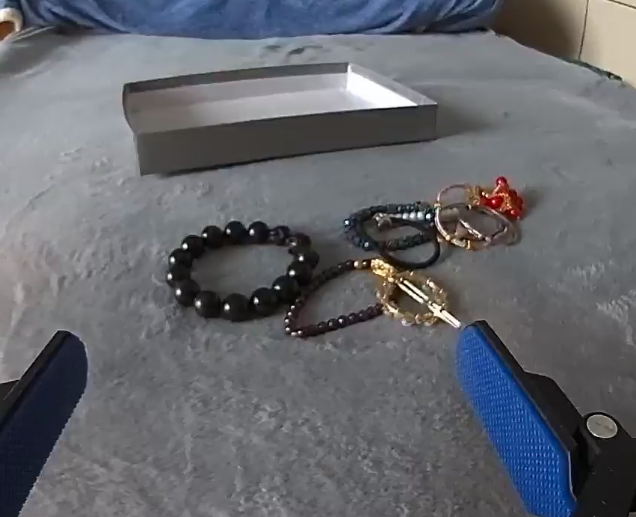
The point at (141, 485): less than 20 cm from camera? Yes
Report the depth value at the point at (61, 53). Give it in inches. 29.8 in
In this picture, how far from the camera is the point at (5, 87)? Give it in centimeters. 55.1 cm
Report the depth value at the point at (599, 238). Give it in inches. 12.1 in
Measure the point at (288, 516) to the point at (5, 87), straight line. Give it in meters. 0.708 m
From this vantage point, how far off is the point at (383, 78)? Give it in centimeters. 51.2 cm
